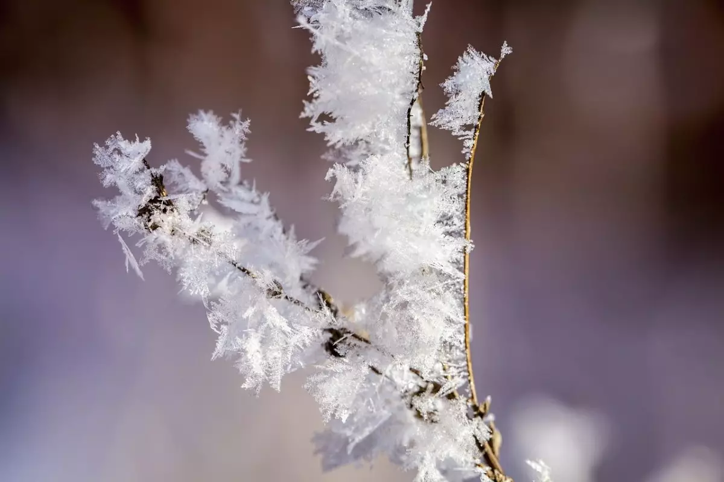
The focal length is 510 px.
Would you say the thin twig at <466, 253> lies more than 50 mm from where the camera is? yes
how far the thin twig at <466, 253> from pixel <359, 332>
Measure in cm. 2.1 cm
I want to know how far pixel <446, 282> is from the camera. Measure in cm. 7.6 cm
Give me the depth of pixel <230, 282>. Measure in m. 0.074 m
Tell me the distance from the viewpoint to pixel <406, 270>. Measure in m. 0.076 m
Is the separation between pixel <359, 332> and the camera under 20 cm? yes
